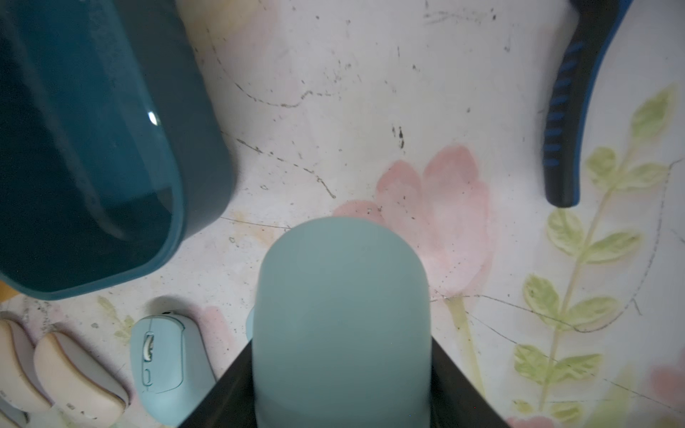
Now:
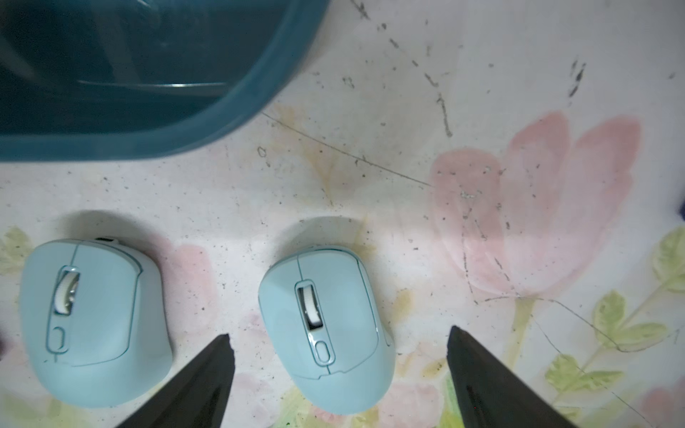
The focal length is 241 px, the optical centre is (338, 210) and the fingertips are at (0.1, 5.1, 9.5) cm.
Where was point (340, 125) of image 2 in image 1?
[268, 212]
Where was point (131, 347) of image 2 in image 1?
[185, 378]
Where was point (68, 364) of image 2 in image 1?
[153, 392]
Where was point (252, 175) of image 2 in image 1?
[231, 254]
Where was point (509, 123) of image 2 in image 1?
[369, 177]
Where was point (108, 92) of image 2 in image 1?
[148, 234]
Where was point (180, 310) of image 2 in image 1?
[215, 352]
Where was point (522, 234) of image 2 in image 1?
[420, 248]
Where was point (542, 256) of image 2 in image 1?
[446, 260]
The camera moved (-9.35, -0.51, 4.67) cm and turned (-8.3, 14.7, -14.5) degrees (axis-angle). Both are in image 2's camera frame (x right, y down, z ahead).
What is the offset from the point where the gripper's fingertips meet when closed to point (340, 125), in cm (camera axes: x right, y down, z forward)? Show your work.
Same point in image 1: (268, 212)
Lens distortion: small
Without the rotation = (268, 212) rotated by (8.3, -14.7, 14.5) degrees = (199, 147)
Parallax in x = 199 - 340 = -141 px
Pixels from centre = 199 - 338 = -139 px
Depth = (focal length · move right - pixels from centre · move ahead) / parallax = (241 · (-9.35) - (-139) · 4.67) / (-141) = (-2253.35 - (-649.13)) / (-141) = -1604.22 / (-141) = 11.4 cm
Right of the camera ≈ 0.1 cm
Down from the camera ≈ -3.7 cm
From the fingertips = (right, down, depth) - fingertips = (0.1, -3.7, 11.4) - (0.1, 5.1, 9.5) = (0.0, -8.8, 1.9) cm
Between the fingers? no
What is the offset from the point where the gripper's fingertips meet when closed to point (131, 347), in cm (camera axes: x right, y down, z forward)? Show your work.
Same point in image 1: (185, 378)
Lens distortion: small
Without the rotation = (185, 378) rotated by (8.3, -14.7, 14.5) degrees = (56, 308)
Parallax in x = 56 - 131 = -75 px
Pixels from centre = 56 - 338 = -282 px
Depth = (focal length · move right - pixels from centre · move ahead) / parallax = (241 · (-9.35) - (-282) · 4.67) / (-75) = (-2253.35 - (-1316.94)) / (-75) = -936.41 / (-75) = 12.5 cm
Right of the camera ≈ -10.8 cm
Down from the camera ≈ 6.7 cm
From the fingertips = (right, down, depth) - fingertips = (-10.8, 6.7, 12.5) - (0.1, 5.1, 9.5) = (-10.9, 1.6, 3.0) cm
Between the fingers? no
